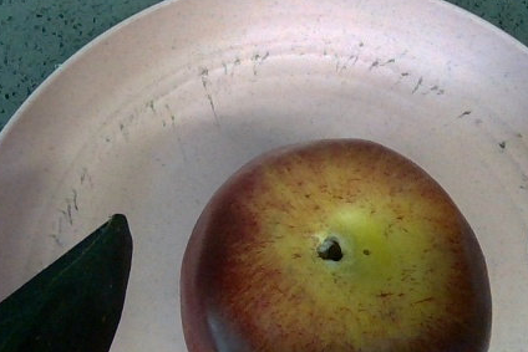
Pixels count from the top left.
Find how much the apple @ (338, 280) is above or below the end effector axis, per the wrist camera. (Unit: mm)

Around 7 millimetres down, I think.

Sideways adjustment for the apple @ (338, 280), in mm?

That's 3 millimetres right.

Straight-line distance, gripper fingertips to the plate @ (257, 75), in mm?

roughly 106 millimetres

